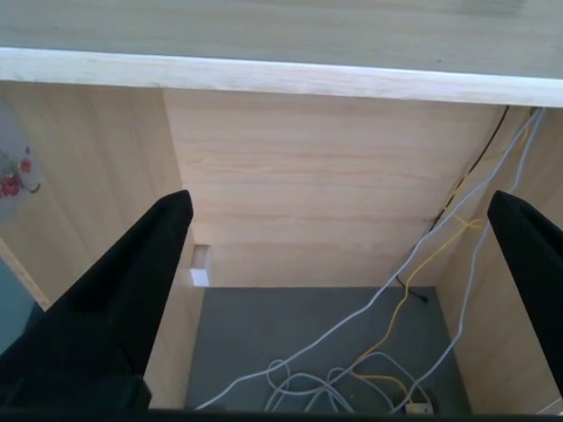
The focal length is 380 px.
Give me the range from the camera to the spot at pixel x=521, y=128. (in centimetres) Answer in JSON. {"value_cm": 69.6}
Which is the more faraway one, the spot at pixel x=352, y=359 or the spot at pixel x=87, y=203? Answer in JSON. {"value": "spot at pixel x=352, y=359"}
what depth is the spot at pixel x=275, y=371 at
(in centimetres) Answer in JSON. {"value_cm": 96.1}
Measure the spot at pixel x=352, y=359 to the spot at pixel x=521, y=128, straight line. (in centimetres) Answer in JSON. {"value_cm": 66.7}
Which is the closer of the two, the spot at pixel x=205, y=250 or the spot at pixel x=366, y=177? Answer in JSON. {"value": "spot at pixel x=366, y=177"}
